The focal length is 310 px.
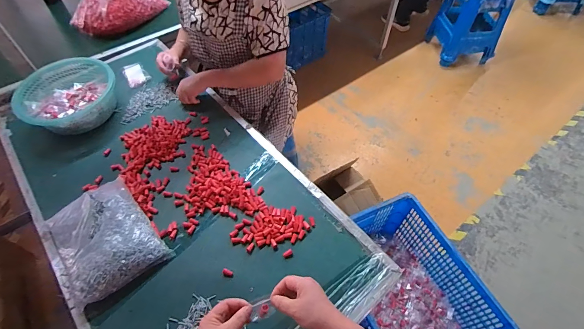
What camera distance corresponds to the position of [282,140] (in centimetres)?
124.3

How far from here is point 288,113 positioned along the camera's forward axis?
4.024ft

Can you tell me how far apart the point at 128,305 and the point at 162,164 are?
371mm

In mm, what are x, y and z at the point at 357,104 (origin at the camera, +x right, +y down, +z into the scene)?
(432, -395, 2065)

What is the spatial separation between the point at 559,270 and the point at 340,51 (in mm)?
1846

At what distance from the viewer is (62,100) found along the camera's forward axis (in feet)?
3.04

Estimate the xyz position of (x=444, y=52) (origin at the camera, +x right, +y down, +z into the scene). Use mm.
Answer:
(1119, -823, 2290)

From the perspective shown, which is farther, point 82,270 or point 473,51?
point 473,51

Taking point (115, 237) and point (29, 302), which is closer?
point (115, 237)

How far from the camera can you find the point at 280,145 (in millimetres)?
1246

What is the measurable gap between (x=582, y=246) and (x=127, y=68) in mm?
2234

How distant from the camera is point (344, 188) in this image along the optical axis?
1546 millimetres

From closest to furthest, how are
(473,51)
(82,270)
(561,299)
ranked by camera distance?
(82,270) → (561,299) → (473,51)

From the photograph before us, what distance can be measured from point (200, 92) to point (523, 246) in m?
1.68

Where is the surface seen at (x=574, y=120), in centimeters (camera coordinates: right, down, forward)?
(186.5, -29.3, 205.3)

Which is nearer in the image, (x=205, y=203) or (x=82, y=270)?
(x=82, y=270)

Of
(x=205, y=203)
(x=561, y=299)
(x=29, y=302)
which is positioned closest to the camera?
(x=205, y=203)

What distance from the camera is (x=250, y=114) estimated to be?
1156mm

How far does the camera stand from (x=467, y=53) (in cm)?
229.9

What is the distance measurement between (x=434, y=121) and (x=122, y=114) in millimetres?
1768

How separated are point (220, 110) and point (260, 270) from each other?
52.9 centimetres

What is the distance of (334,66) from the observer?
2.37 m

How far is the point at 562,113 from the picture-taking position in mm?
2046
